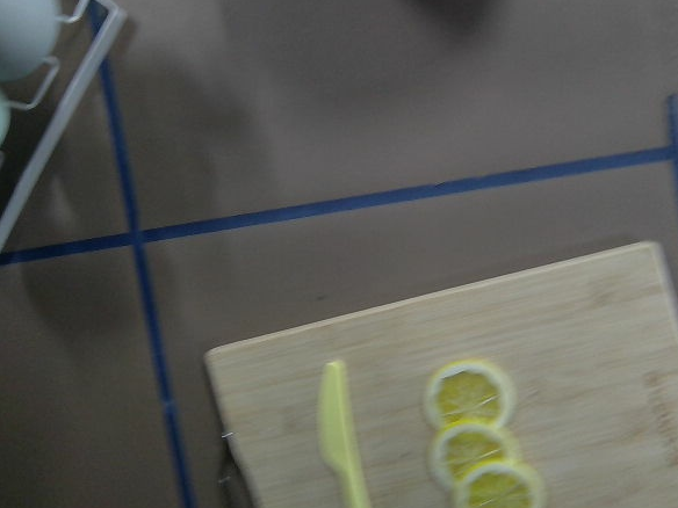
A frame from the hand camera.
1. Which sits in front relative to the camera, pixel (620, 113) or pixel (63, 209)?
pixel (620, 113)
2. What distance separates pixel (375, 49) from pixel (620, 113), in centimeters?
approximately 17.8 centimeters
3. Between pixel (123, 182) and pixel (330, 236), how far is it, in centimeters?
approximately 16.7 centimeters
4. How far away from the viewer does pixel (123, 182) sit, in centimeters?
approximately 42.3 centimeters
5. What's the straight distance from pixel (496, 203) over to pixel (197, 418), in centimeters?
approximately 27.9 centimeters
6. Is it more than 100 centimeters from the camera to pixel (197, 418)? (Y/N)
N
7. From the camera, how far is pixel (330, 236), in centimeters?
approximately 40.2 centimeters
